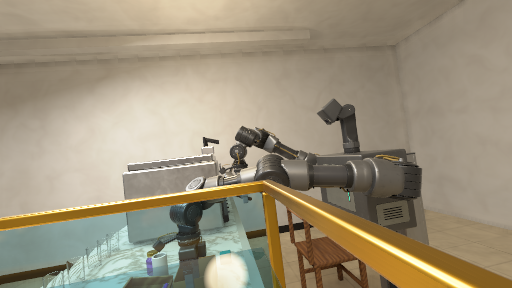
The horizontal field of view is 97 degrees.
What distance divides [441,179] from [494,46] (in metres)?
2.074

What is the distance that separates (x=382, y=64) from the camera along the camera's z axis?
4.470m

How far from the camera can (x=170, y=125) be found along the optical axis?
3776mm

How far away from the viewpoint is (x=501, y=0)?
284.2 cm

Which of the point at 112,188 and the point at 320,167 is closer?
the point at 320,167

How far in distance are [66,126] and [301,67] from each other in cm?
396.9

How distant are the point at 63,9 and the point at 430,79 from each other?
17.152 ft

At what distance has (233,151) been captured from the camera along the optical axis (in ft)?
3.304

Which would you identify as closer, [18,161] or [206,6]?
[206,6]

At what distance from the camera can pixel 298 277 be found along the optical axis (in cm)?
251.4

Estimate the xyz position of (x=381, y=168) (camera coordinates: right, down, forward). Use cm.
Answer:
(34.5, 6.7, 63.3)

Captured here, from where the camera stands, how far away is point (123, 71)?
3.716 metres

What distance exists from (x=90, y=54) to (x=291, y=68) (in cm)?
322.9

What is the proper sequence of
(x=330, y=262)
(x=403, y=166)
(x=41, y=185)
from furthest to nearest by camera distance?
(x=41, y=185), (x=330, y=262), (x=403, y=166)

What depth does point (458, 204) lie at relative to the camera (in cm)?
365.0

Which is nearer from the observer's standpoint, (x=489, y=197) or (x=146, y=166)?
(x=146, y=166)

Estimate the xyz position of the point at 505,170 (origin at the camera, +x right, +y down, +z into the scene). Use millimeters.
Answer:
(3253, 346, 2997)

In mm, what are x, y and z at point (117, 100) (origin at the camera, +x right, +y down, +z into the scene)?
(-2213, -695, 3674)

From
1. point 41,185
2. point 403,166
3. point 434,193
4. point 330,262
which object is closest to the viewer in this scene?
point 403,166

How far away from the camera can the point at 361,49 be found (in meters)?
4.419

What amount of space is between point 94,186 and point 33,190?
82.4cm

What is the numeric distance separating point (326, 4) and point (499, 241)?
359.5 cm

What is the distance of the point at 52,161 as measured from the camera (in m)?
3.475
